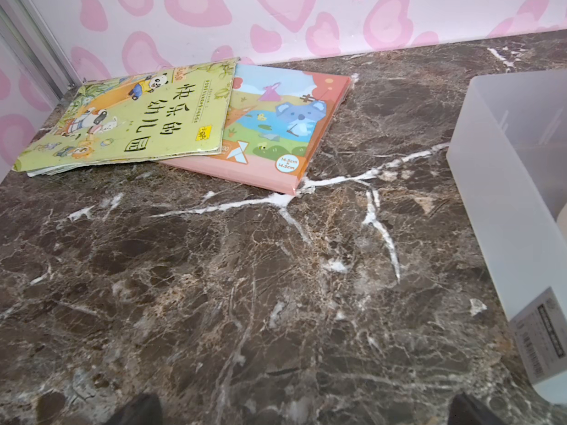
- Of the spot at (455,71) and the spot at (468,169), which sits deeper in the scene?
- the spot at (455,71)
- How far does the camera sit from the spot at (358,223)? A rough figure will do.
- 8 inches
- Which is farther from the spot the photo was taken from, the spot at (79,249) or the spot at (41,174)?
- the spot at (41,174)
- camera distance: the spot at (73,137) less than the spot at (439,121)? (yes/no)
- no
